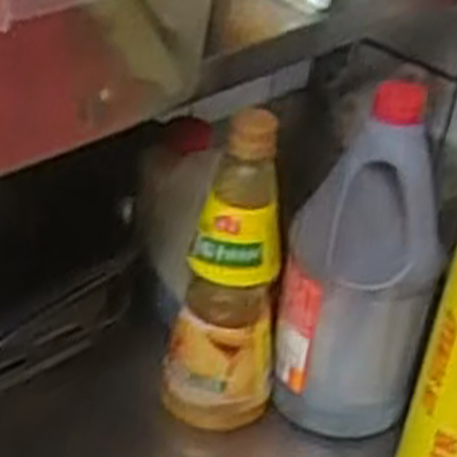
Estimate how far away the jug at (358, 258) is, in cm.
81.8
